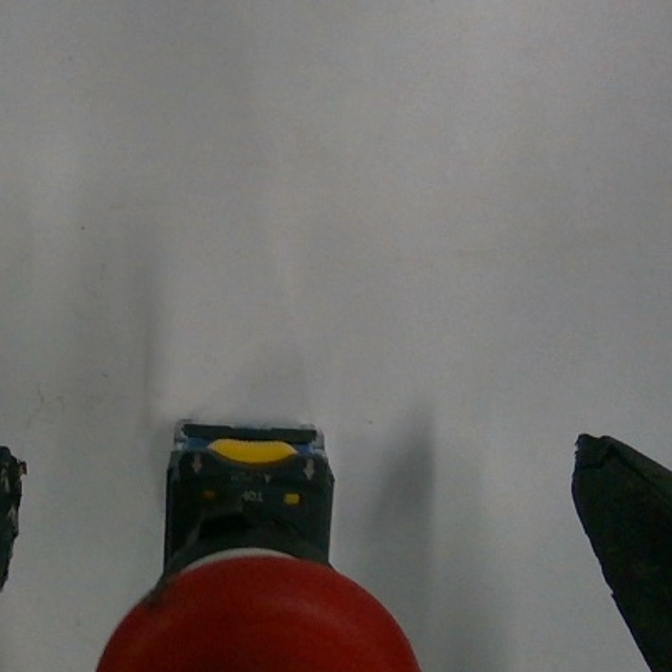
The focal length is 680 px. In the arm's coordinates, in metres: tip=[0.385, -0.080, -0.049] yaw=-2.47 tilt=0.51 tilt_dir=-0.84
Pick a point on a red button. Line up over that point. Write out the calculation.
Red button: pixel (255, 644)
Going straight down, the gripper lands at: (295, 428)
Offset right in the image ≈ -0.007 m
Offset up in the image ≈ -0.010 m
Image right, in the arm's axes = (cos(yaw), sin(yaw)) = (cos(-2.47), sin(-2.47)) = (-0.783, -0.622)
Image up, in the arm's axes = (-sin(yaw), cos(yaw)) = (0.622, -0.783)
Move = offset right × image right + offset up × image up = -0.007 × (-0.783, -0.622) + (-0.010) × (0.622, -0.783) = (-0.001, 0.012) m
Target = tip + move = (0.385, -0.080) + (-0.001, 0.012) = (0.384, -0.068) m
Distance to move = √((-0.001)² + 0.012²) = 0.012 m
Lined up to begin with (within 0.02 m)? 0.012 < 0.02, so yes
